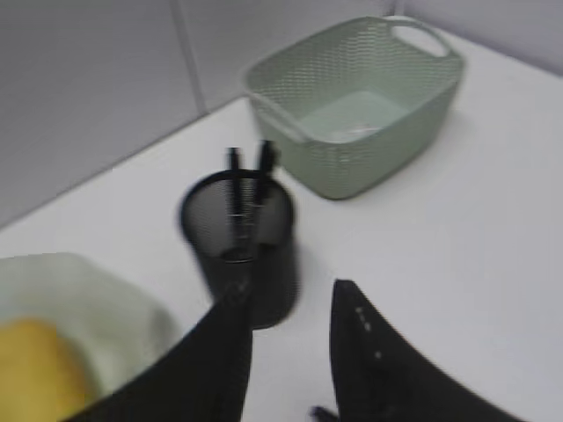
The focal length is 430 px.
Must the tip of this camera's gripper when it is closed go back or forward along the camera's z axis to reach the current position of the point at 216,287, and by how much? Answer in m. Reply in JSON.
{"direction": "forward", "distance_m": 0.189}

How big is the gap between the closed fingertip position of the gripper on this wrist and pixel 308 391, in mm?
219

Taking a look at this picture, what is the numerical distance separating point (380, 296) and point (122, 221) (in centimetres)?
25.2

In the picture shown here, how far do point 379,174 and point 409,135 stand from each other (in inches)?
1.81

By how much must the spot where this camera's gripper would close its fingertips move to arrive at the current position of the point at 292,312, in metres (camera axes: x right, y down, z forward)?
(0.006, 0.060, 0.233)

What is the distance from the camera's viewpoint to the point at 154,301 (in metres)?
0.366

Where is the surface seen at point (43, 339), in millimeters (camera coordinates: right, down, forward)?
(-164, 100, 300)

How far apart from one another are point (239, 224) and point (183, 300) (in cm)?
8.8

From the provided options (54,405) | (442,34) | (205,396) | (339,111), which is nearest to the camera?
(205,396)

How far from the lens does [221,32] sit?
476 millimetres

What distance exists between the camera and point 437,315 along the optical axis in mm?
346

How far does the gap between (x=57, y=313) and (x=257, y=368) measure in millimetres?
155

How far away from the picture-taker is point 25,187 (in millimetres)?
415

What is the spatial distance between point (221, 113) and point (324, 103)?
12.7 cm

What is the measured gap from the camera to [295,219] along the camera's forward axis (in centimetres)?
29.4

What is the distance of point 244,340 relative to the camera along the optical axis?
102mm

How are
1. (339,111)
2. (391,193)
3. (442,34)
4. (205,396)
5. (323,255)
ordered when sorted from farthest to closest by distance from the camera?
1. (442,34)
2. (339,111)
3. (391,193)
4. (323,255)
5. (205,396)

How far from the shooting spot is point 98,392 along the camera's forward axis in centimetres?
30.7

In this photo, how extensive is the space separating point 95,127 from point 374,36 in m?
0.325

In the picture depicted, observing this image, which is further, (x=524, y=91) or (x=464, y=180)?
(x=524, y=91)

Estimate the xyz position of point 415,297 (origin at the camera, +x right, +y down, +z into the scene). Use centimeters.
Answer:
(11.0, 8.4, 35.7)

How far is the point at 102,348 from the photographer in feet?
1.056

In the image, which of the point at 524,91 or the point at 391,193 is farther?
the point at 524,91

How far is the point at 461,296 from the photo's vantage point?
0.356 metres

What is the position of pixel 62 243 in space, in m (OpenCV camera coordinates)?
(-0.206, 0.045, 0.411)

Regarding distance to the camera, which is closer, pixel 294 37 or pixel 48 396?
pixel 48 396

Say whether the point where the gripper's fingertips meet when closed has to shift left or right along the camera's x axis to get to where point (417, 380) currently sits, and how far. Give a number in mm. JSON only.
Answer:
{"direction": "right", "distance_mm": 20}
